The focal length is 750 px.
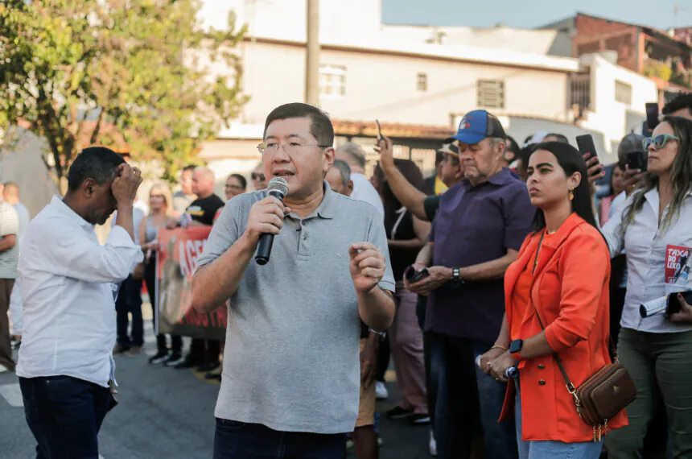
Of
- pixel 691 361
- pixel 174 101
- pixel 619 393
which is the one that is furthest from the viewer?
pixel 174 101

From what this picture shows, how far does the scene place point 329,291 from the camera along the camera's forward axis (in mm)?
2561

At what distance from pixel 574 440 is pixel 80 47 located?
12.3 m

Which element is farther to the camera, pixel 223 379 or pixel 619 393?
pixel 619 393

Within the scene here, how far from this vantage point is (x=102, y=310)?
12.0 feet

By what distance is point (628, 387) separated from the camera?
3197 millimetres

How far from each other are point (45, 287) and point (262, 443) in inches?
62.4

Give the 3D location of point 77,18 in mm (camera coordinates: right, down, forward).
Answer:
(-4985, -3909, 13922)

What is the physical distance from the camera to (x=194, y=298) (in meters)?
2.54

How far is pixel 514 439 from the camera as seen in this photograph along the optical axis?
14.2 ft

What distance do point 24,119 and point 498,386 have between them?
40.5ft

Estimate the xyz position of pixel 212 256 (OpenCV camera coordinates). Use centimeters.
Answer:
(-45, 9, 253)

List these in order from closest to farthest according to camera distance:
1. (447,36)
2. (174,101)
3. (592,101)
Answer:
(174,101) < (592,101) < (447,36)

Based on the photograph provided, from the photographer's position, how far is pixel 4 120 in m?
13.4

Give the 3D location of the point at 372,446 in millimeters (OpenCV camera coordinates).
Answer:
(170, 1367, 4723)

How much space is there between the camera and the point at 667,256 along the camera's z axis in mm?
3961

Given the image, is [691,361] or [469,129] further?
[469,129]

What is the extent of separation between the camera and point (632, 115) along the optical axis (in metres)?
31.8

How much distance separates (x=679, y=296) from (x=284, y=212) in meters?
2.29

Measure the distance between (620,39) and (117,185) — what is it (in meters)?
39.2

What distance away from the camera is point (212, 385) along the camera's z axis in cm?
812

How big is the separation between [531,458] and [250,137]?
2162 centimetres

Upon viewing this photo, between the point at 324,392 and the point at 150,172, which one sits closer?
the point at 324,392
